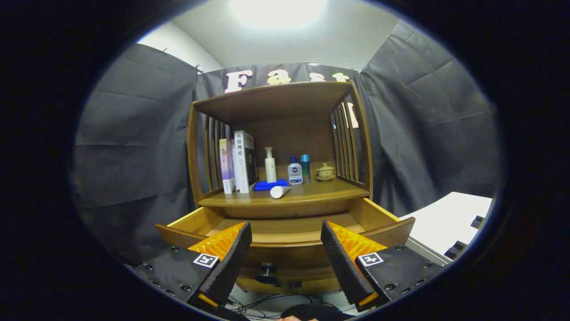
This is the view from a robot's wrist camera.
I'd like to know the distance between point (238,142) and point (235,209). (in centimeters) Roughly 29.0 cm.
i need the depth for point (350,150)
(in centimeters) It's about 50.9 cm away.
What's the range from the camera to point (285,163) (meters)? Estimated at 0.718 m.
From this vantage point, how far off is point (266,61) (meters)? It's roughly 1.749 m from the lens.
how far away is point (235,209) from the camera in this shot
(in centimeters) 50.4 cm.
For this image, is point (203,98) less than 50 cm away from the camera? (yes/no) No.
